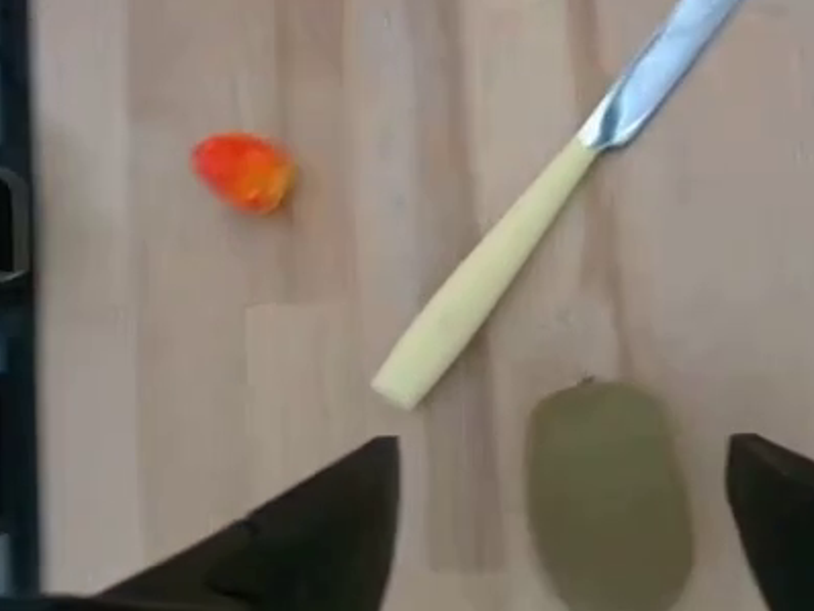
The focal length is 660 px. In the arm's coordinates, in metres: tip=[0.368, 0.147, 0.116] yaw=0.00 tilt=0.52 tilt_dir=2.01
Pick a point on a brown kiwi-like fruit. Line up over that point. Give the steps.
Brown kiwi-like fruit: at (608, 497)
Going straight down, the gripper lands at: (600, 446)
Gap right in the image ~ 0.002 m
Gap up in the image ~ -0.014 m
Image right, in the arm's axes = (cos(yaw), sin(yaw)) = (cos(0.00), sin(0.00)) = (1.000, 0.000)
Image up, in the arm's axes = (-sin(yaw), cos(yaw)) = (0.000, 1.000)
Move = gap right * image right + gap up * image up = 0.002 * (1.000, 0.000) + (-0.014) * (0.000, 1.000) = (0.002, -0.014) m
Target = tip + move = (0.368, 0.147) + (0.002, -0.014) = (0.370, 0.133) m
Distance to move = sqrt(0.002**2 + (-0.014)**2) = 0.014 m
Already lined up (within 0.02 m)? 0.014 < 0.02, so yes
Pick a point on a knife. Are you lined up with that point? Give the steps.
Knife: at (536, 211)
Going straight down, the gripper lands at: (600, 446)
Gap right in the image ~ -0.023 m
Gap up in the image ~ 0.077 m
Image right, in the arm's axes = (cos(yaw), sin(yaw)) = (cos(0.00), sin(0.00)) = (1.000, 0.000)
Image up, in the arm's axes = (-sin(yaw), cos(yaw)) = (0.000, 1.000)
Move = gap right * image right + gap up * image up = -0.023 * (1.000, 0.000) + 0.077 * (0.000, 1.000) = (-0.023, 0.077) m
Target = tip + move = (0.368, 0.147) + (-0.023, 0.077) = (0.345, 0.224) m
Distance to move = sqrt((-0.023)**2 + 0.077**2) = 0.080 m
Lined up (within 0.02 m)? 0.080 >= 0.02, so no
